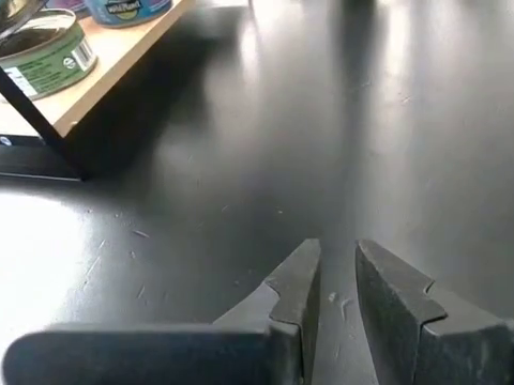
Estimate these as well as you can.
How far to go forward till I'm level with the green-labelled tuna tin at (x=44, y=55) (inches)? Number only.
7
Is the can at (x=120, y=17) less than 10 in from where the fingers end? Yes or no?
No.
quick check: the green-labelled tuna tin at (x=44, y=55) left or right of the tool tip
left
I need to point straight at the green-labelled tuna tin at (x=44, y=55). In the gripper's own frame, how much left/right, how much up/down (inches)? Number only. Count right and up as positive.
-8, 3
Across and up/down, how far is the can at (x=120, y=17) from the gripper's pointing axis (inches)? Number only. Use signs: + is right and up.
-7, 4
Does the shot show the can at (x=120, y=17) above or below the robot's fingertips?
Above.
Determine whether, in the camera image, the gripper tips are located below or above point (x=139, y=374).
Above.
